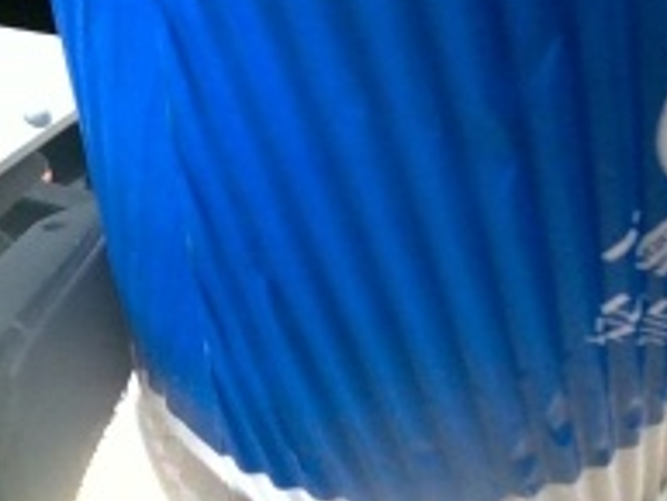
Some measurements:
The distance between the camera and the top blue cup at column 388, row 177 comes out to 5.3 cm.
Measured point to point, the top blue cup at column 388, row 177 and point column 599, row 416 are 3.0 cm apart.
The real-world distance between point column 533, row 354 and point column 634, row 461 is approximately 1.9 cm.
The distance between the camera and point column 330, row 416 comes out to 6.3 cm.
